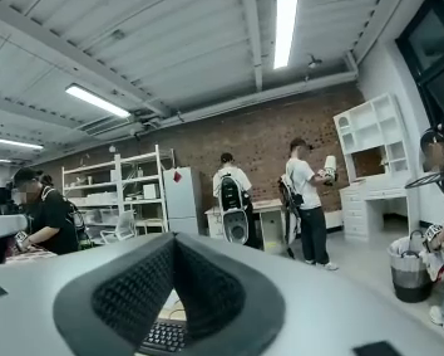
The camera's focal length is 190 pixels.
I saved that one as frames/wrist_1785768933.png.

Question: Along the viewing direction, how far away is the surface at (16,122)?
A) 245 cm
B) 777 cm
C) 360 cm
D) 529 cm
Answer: A

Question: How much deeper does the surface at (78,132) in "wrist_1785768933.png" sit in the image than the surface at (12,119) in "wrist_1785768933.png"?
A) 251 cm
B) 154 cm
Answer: B

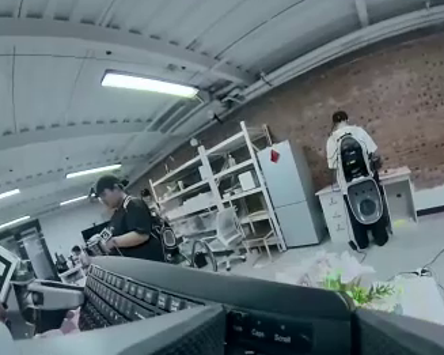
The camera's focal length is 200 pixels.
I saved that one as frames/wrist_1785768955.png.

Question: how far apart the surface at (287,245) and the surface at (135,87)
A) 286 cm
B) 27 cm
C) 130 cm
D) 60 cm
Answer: A

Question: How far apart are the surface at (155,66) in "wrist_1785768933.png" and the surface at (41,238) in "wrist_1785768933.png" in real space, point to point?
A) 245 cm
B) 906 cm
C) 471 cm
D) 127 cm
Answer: A

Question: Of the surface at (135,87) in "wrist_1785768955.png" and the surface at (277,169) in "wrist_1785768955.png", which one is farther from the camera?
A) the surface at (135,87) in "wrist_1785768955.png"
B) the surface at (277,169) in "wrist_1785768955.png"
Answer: B

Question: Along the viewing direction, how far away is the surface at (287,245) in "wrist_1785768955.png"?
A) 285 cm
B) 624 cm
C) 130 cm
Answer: A

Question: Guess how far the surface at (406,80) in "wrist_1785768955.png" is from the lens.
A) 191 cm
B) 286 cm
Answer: A

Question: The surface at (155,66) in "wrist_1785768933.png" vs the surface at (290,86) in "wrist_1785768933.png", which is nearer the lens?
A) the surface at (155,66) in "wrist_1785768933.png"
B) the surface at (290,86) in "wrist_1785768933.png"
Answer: A

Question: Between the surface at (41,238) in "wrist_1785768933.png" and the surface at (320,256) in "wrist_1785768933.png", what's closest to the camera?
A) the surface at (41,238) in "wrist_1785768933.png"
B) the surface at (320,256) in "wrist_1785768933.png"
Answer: A

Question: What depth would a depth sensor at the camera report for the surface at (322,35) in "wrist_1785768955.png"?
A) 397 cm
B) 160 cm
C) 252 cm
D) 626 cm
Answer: C

